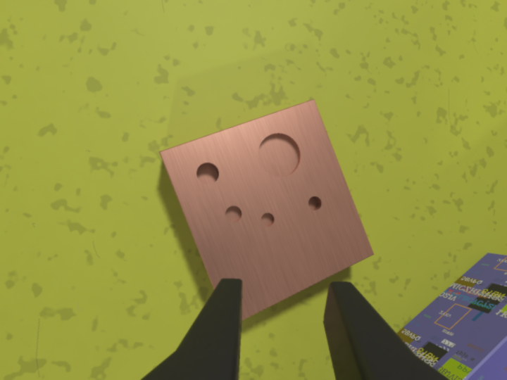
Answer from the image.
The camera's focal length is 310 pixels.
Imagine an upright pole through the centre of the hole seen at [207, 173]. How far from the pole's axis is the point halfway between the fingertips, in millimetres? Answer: 48
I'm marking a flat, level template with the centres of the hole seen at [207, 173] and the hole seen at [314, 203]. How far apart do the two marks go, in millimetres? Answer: 58
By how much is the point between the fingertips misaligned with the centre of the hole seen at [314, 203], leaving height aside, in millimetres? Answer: 49
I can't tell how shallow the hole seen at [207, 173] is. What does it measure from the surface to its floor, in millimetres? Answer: 8
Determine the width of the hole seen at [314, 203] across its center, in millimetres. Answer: 8
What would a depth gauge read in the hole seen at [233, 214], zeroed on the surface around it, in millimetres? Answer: 4
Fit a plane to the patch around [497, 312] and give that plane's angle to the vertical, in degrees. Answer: 0
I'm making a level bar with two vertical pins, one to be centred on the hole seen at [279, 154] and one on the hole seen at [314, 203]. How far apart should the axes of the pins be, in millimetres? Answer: 31
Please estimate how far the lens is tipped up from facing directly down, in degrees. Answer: 13
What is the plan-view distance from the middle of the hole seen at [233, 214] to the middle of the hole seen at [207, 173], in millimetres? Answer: 24
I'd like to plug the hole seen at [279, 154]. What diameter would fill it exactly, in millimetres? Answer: 23
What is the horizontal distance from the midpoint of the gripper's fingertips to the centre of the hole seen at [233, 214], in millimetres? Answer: 25
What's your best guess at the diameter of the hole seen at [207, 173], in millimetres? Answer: 11
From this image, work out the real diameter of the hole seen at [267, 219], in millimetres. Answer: 7
